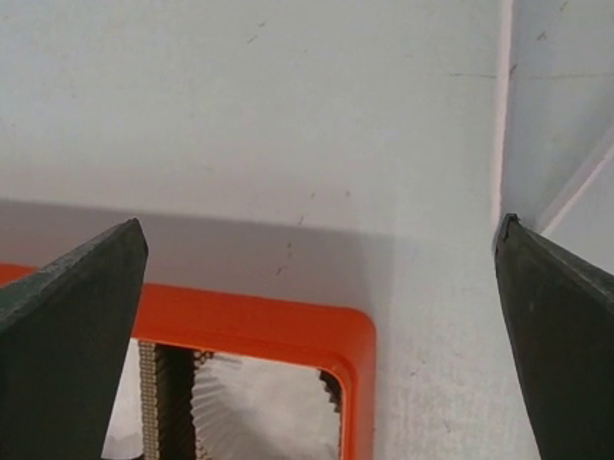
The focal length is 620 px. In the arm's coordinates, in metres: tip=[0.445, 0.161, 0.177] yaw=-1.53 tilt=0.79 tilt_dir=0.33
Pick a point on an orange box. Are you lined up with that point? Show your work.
Orange box: at (313, 336)
Where the gripper would land, going straight down: (414, 153)
Offset right in the image ≈ -0.041 m
Offset up in the image ≈ -0.084 m
Image right, in the arm's axes = (cos(yaw), sin(yaw)) = (cos(-1.53), sin(-1.53)) = (0.041, -0.999)
Image up, in the arm's axes = (-sin(yaw), cos(yaw)) = (0.999, 0.041)
Move = offset right * image right + offset up * image up = -0.041 * (0.041, -0.999) + (-0.084) * (0.999, 0.041) = (-0.086, 0.038) m
Target = tip + move = (0.445, 0.161) + (-0.086, 0.038) = (0.359, 0.199) m
Distance to move = sqrt((-0.086)^2 + 0.038^2) = 0.094 m
Lined up (within 0.02 m)? 0.094 >= 0.02, so no
